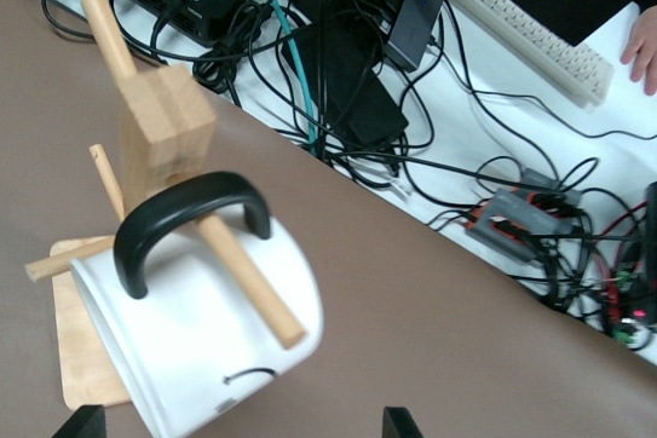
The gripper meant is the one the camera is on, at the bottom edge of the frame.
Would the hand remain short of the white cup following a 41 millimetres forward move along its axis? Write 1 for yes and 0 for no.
0
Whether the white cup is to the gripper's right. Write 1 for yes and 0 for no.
0
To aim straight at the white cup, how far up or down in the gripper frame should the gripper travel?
Just 24 millimetres up.
